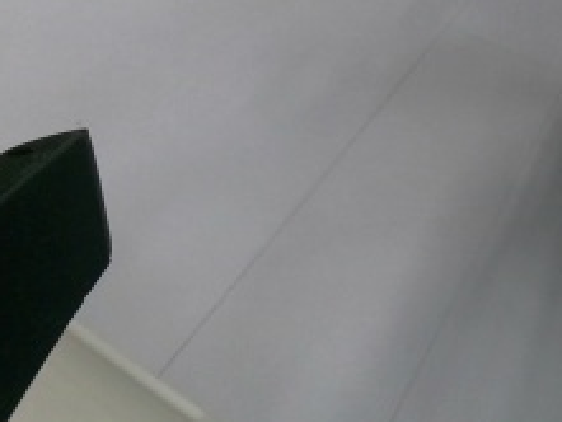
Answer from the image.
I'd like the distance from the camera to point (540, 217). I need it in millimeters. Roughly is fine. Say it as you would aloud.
two hundred eighty-eight millimetres
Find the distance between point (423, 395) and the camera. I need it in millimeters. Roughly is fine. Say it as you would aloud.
two hundred thirty-three millimetres
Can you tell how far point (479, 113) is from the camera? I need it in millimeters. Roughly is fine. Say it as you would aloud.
three hundred thirty-four millimetres
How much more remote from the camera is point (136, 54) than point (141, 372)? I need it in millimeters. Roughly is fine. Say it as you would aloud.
one hundred twenty-three millimetres
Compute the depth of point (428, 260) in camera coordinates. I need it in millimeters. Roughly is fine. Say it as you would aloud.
two hundred seventy-two millimetres
